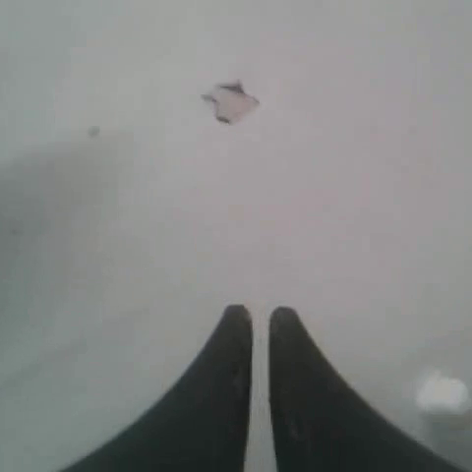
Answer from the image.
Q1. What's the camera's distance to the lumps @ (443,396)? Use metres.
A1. 0.206 metres

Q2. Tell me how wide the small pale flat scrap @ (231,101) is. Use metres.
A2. 0.019 metres

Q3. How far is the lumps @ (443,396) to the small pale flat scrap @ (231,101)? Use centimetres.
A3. 16.4 centimetres

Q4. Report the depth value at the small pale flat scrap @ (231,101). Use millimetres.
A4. 238 millimetres

